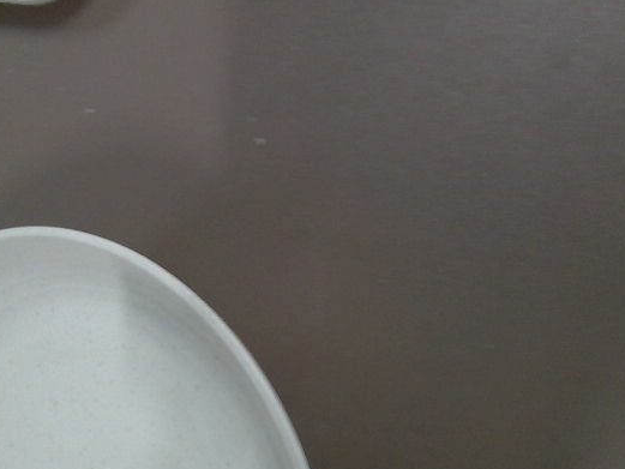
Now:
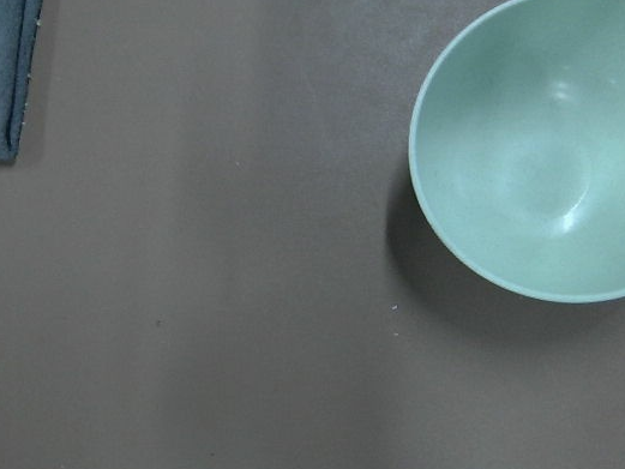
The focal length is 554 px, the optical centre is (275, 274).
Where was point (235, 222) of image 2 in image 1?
out of view
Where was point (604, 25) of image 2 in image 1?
out of view
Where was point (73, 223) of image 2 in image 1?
out of view
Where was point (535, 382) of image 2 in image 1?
out of view
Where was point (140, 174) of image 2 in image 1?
out of view
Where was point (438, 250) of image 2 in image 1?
out of view
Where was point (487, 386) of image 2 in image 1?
out of view
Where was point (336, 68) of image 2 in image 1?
out of view
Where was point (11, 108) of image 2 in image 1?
out of view
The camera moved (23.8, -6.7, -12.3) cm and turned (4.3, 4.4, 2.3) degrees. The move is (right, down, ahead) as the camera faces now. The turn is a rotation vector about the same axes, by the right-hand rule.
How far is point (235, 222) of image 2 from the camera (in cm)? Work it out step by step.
Same point in image 1: out of view, so can't triangulate
Estimated depth ≈ 31.2 cm
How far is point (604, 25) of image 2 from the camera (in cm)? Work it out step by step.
Same point in image 1: out of view, so can't triangulate
Estimated depth ≈ 24.7 cm
